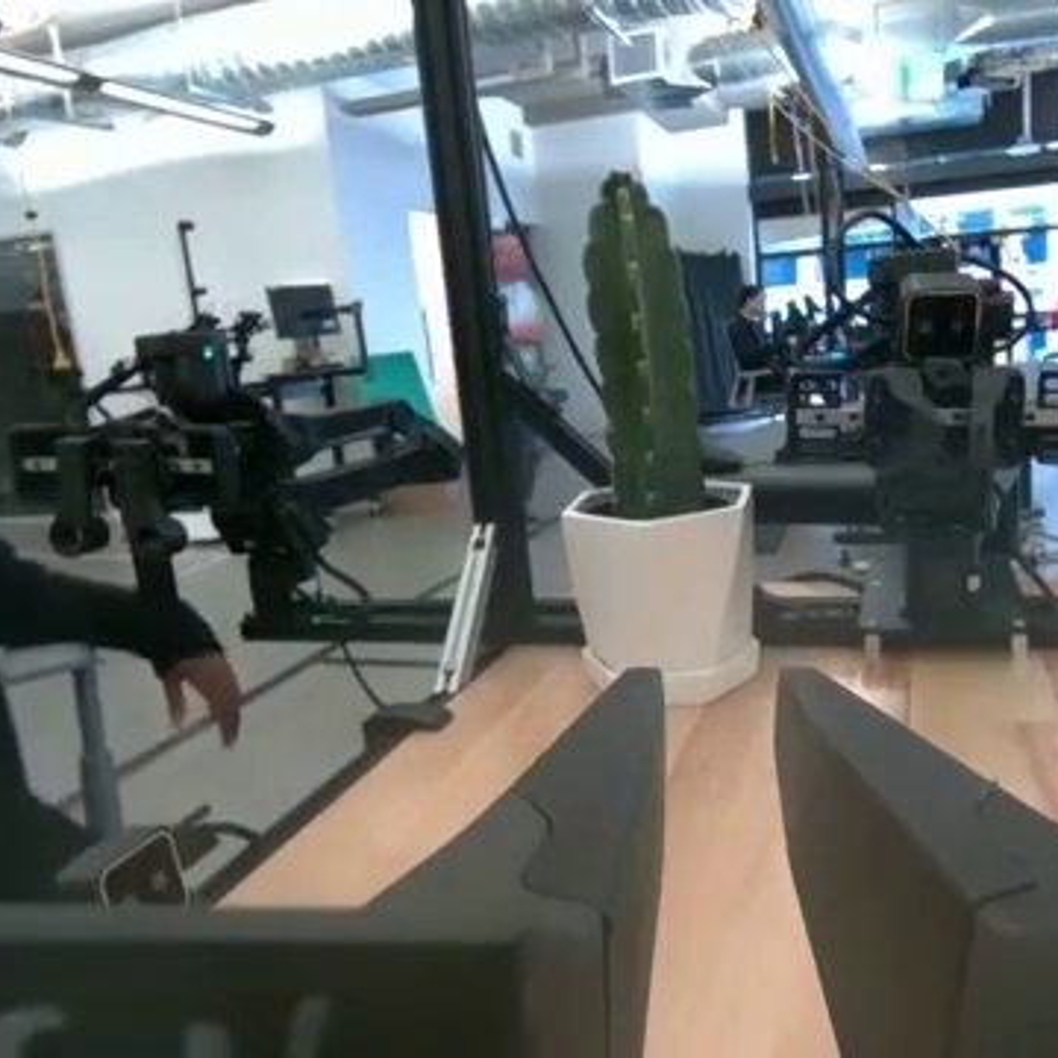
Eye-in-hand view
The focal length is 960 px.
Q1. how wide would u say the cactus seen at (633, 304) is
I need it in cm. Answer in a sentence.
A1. The real width of the cactus seen at (633, 304) is roughly 6.3 cm.

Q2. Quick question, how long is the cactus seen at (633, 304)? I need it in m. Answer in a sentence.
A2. The longest side of the cactus seen at (633, 304) is approximately 0.229 m.

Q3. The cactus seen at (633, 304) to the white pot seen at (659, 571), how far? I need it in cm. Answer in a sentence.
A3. Going straight from the cactus seen at (633, 304) to the white pot seen at (659, 571) covers 17.9 cm.

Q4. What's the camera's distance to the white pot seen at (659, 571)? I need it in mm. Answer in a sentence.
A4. The depth of the white pot seen at (659, 571) is 643 mm.

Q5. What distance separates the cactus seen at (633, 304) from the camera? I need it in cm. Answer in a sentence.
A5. From the viewpoint of this photo, the cactus seen at (633, 304) is 63.5 cm away.

